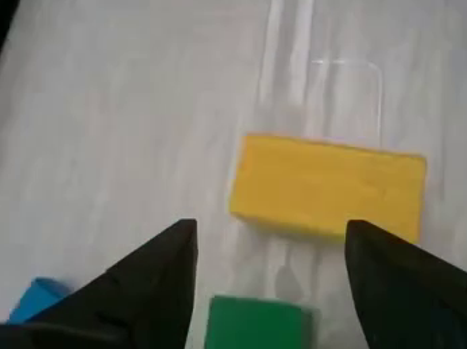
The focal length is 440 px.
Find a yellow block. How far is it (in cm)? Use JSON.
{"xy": [325, 185], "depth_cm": 13.9}
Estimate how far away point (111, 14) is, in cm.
23.1
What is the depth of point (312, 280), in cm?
16.1
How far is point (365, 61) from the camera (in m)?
0.18
